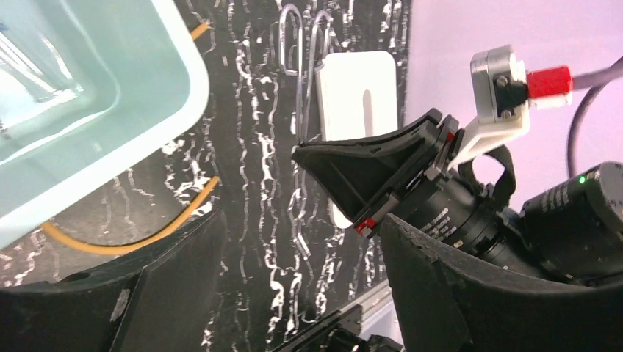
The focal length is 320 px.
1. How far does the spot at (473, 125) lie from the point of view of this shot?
7.9 in
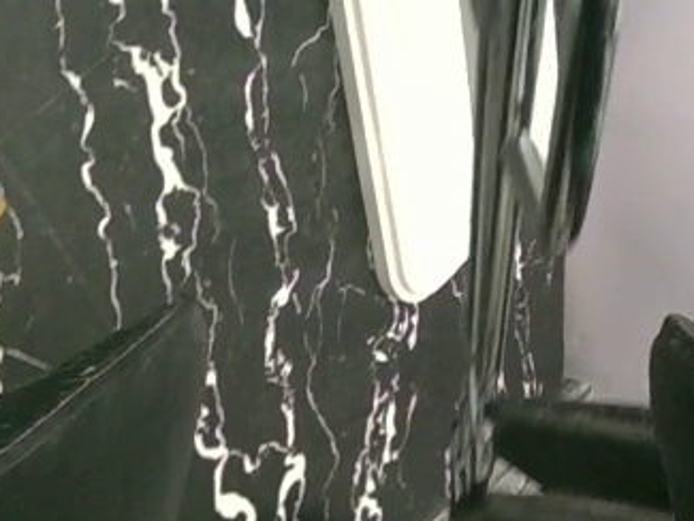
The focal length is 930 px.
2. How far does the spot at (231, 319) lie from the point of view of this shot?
17.4 in
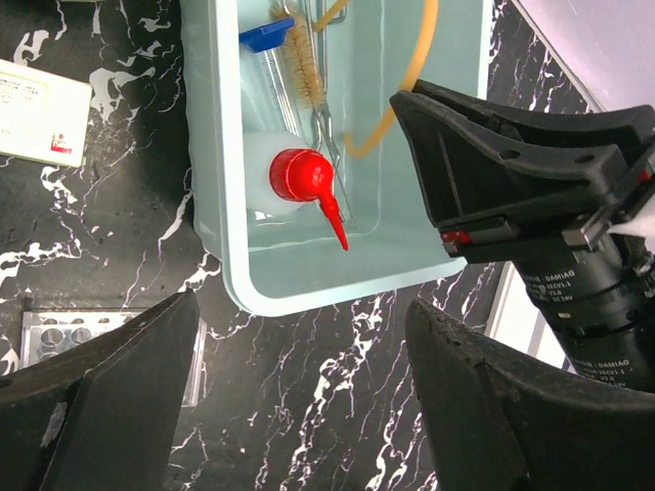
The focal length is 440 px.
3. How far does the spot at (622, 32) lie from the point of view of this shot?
22.6 in
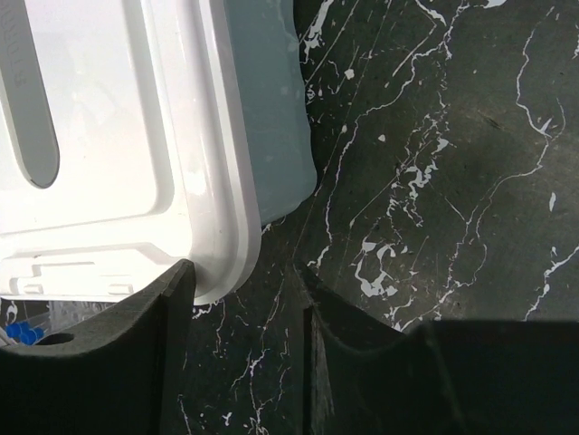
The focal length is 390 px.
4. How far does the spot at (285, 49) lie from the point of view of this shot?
10.2 in
